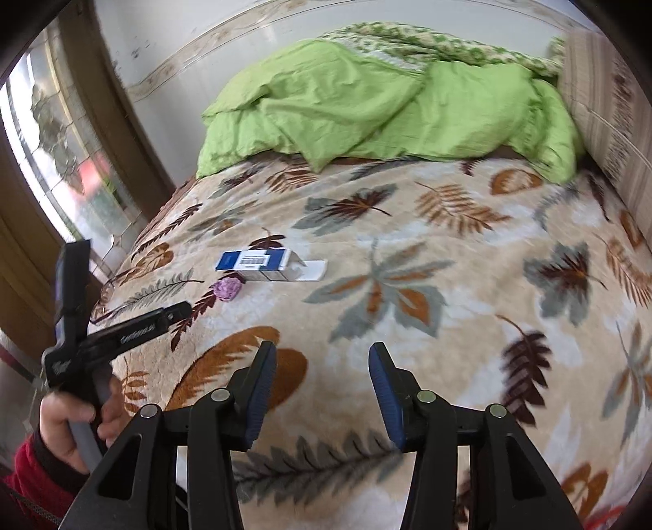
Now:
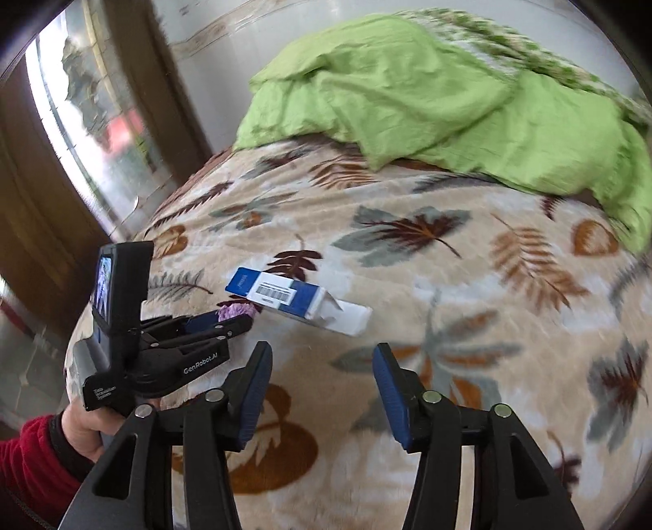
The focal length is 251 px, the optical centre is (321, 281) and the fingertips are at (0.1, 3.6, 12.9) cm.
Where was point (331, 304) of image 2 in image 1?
[298, 263]
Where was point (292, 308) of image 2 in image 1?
[269, 266]
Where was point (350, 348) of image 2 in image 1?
[316, 288]
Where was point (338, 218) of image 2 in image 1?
[293, 210]
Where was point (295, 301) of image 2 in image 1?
[270, 262]
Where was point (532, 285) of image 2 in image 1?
[452, 220]
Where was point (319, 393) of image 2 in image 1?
[299, 322]
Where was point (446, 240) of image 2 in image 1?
[378, 207]
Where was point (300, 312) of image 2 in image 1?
[275, 267]
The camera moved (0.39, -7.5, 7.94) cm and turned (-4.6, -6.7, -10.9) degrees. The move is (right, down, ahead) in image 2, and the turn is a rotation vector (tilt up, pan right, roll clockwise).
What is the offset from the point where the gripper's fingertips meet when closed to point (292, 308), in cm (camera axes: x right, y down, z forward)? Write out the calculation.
Same point in image 1: (269, 266)
Lens distortion: small
Without the rotation = (269, 266) rotated by (4.6, 6.7, 10.9) degrees = (304, 239)
Shift in y = 239 - 308 = -69 px
Pixels from centre = 239 - 281 = -42 px
Depth = (focal length * move down - pixels from centre * move ahead) / shift = (251 * (-7.5) - (-42) * 7.94) / (-69) = (-1882.5 - (-333.48)) / (-69) = -1549.02 / (-69) = 22.4 cm
Right of the camera = (x - centre x) * depth / focal length = (292 - 321) * 22.4 / 251 = -2.6 cm
Down from the camera = (y - centre y) * depth / focal length = (308 - 281) * 22.4 / 251 = 2.4 cm
Offset = (right, down, depth) - fingertips = (-2.6, 2.4, 22.4) - (0.1, 3.6, 12.9) = (-2.7, -1.2, 9.5) cm
Between the fingers? no
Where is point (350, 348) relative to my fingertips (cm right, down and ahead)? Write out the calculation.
Same point in image 1: (316, 288)
Lens distortion: small
Without the rotation = (316, 288) rotated by (4.6, 6.7, 10.9) degrees = (346, 270)
Shift in y = 270 - 348 = -78 px
Pixels from centre = 270 - 281 = -11 px
Depth = (focal length * move down - pixels from centre * move ahead) / shift = (251 * (-7.5) - (-11) * 7.94) / (-78) = (-1882.5 - (-87.34)) / (-78) = -1795.16 / (-78) = 23.0 cm
Right of the camera ~ 2.7 cm
Down from the camera ~ 6.3 cm
Offset = (right, down, depth) - fingertips = (2.7, 6.3, 23.0) - (0.1, 3.6, 12.9) = (2.6, 2.7, 10.1) cm
Between the fingers? no
